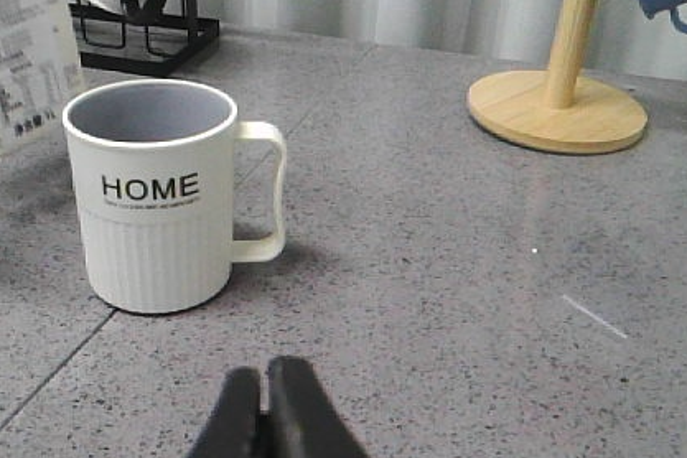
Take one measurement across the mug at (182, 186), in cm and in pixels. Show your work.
Real size ≈ 11.5 cm
Endpoints: (166, 79), (200, 302)
Apparent size = sqrt((200 - 166)^2 + (302 - 79)^2) = 226 px
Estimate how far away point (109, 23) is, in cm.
79.8
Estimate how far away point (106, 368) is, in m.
0.370
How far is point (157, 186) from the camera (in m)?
0.364
